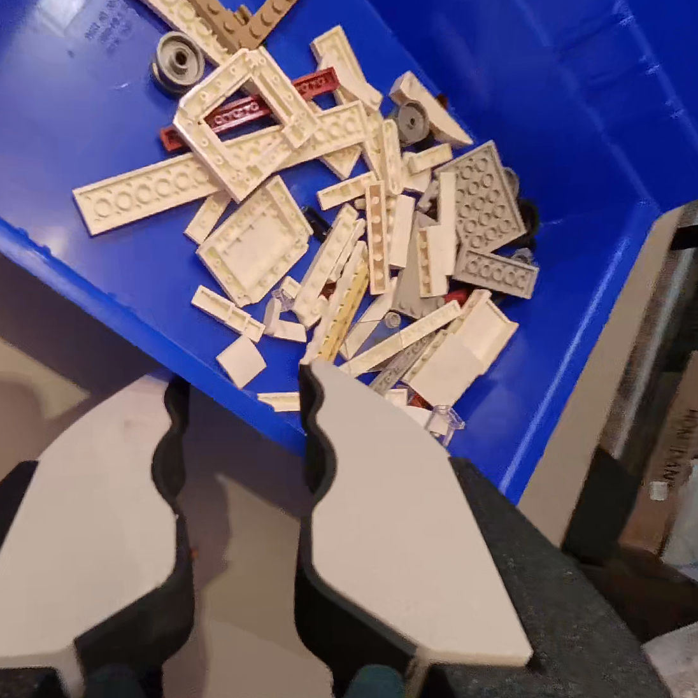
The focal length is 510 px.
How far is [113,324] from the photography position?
0.098 meters

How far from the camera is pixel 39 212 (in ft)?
0.551

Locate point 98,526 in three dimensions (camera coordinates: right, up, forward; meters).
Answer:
(-0.039, -0.028, 0.071)

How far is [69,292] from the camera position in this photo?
92mm

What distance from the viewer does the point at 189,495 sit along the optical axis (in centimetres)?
20.3

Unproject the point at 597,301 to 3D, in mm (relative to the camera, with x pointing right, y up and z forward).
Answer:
(101, 17, 251)

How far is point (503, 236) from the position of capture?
0.908ft

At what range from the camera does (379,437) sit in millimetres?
100

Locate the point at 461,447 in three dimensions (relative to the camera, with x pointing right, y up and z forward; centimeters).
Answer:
(4.5, -4.6, 23.6)

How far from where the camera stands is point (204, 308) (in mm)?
199

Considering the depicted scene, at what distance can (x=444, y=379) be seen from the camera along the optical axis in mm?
252

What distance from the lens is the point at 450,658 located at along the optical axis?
2.44 inches

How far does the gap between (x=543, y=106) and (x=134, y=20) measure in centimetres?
17.2
